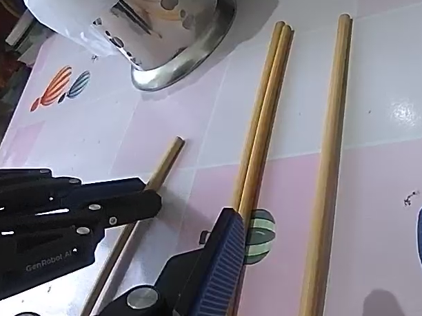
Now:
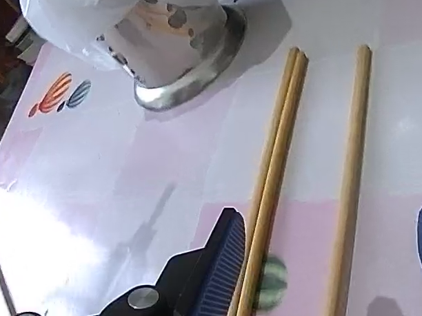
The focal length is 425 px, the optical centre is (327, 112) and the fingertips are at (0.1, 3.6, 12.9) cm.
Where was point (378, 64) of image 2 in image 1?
[358, 31]
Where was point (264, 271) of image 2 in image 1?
[253, 226]
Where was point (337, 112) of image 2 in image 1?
[320, 77]
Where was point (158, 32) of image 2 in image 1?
[153, 19]
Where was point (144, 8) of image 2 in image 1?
out of view
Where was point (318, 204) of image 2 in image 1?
[302, 160]
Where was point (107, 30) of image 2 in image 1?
[104, 14]
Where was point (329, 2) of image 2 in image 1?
out of view
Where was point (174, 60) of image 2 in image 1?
[168, 42]
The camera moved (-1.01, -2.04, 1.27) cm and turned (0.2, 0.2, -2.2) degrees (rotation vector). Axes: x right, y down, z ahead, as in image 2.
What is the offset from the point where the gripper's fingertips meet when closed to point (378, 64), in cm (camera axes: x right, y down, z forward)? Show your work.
Match in image 1: (358, 31)
Lens distortion: small
Without the rotation = (358, 31) rotated by (-0.2, -0.2, 2.2) degrees = (360, 34)
Shift in y = 34 − 64 = -30 px
Pixels from centre = 34 − 112 = -78 px
Depth = (focal length × move down − pixels from centre × move ahead) ÷ shift = (425 × (-2.04) − (-78) × 1.27) ÷ (-30) = (-867 − (-99.06)) ÷ (-30) = -767.94 ÷ (-30) = 25.6 cm
Right of the camera = (x − centre x) × depth ÷ focal length = (378 − 327) × 25.6 ÷ 425 = 3.1 cm
Down from the camera = (y − centre y) × depth ÷ focal length = (64 − 112) × 25.6 ÷ 425 = -2.9 cm
From the fingertips = (right, down, depth) − fingertips = (3.1, -2.9, 25.6) − (0.1, 3.6, 12.9) = (3.0, -6.5, 12.7) cm
Between the fingers? no
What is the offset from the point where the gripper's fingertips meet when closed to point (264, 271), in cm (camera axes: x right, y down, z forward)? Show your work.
Match in image 1: (253, 226)
Lens distortion: too large to triangulate
Estimated depth ≈ 19.8 cm
Right of the camera ≈ -3.1 cm
Down from the camera ≈ 7.9 cm
From the fingertips = (right, down, depth) − fingertips = (-3.1, 7.9, 19.8) − (0.1, 3.6, 12.9) = (-3.2, 4.3, 6.9) cm
Between the fingers? no
